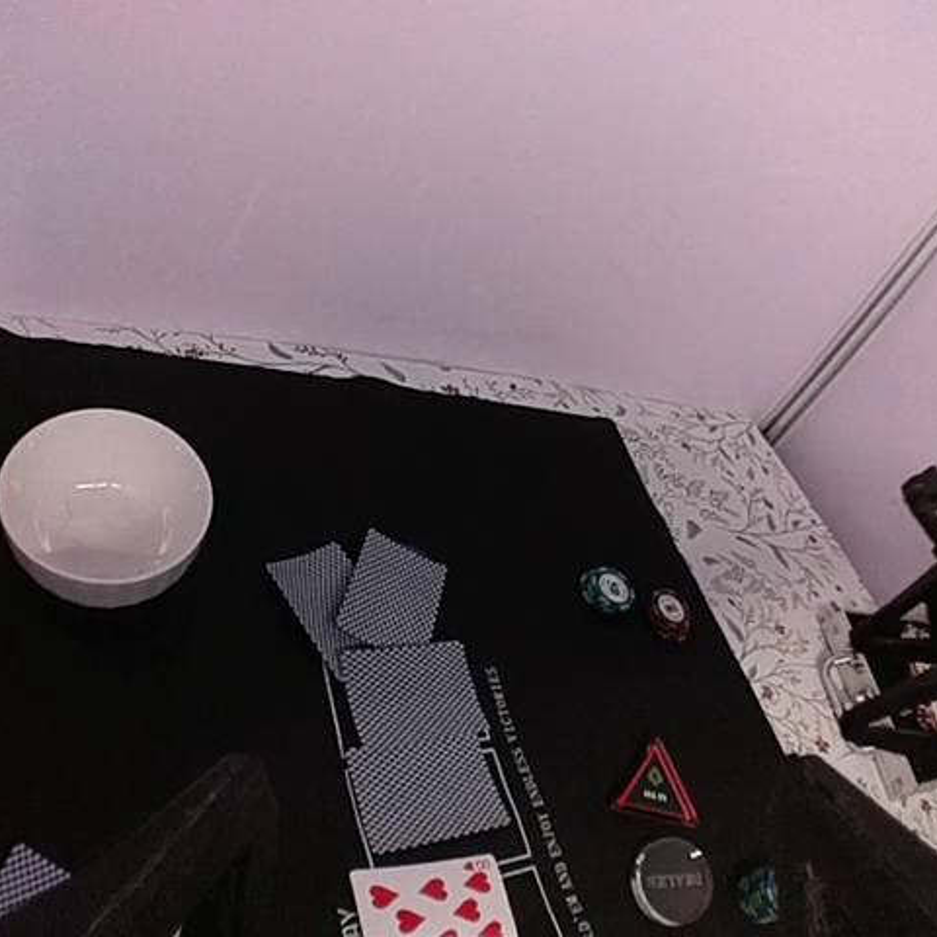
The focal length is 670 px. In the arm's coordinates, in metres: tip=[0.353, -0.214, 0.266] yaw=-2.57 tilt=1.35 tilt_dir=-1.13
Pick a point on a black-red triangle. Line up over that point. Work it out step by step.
Black-red triangle: at (656, 795)
Where the gripper would land: below the image
Offset right in the image ≈ 0.237 m
Offset up in the image ≈ 0.123 m
Image right, in the arm's axes = (cos(yaw), sin(yaw)) = (cos(-2.57), sin(-2.57)) = (-0.841, -0.541)
Image up, in the arm's axes = (-sin(yaw), cos(yaw)) = (0.541, -0.841)
Move = offset right × image right + offset up × image up = 0.237 × (-0.841, -0.541) + 0.123 × (0.541, -0.841) = (-0.133, -0.232) m
New position = tip + move = (0.353, -0.214) + (-0.133, -0.232) = (0.220, -0.446) m
Length of the move = √((-0.133)² + (-0.232)²) = 0.267 m
Lined up to begin with (within 0.02 m)? 0.267 ≥ 0.02, so no
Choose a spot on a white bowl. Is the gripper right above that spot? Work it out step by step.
White bowl: at (102, 488)
Where the gripper would land: below the image
Offset right in the image ≈ -0.153 m
Offset up in the image ≈ 0.207 m
Image right, in the arm's axes = (cos(yaw), sin(yaw)) = (cos(-2.57), sin(-2.57)) = (-0.841, -0.541)
Image up, in the arm's axes = (-sin(yaw), cos(yaw)) = (0.541, -0.841)
Move = offset right × image right + offset up × image up = -0.153 × (-0.841, -0.541) + 0.207 × (0.541, -0.841) = (0.241, -0.091) m
New position = tip + move = (0.353, -0.214) + (0.241, -0.091) = (0.594, -0.305) m
Length of the move = √(0.241² + (-0.091)²) = 0.258 m
Lined up (within 0.02 m)? 0.258 ≥ 0.02, so no
